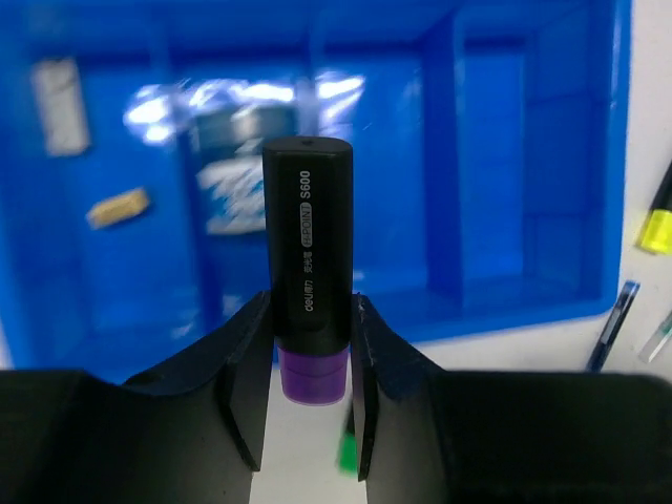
From the image, estimate how long the small yellow block at (122, 207) really is. Measure in m. A rough figure will do.
0.04 metres

What depth does the camera see the blue tray at (488, 120) at (m)? A rough figure will do.
0.30 metres

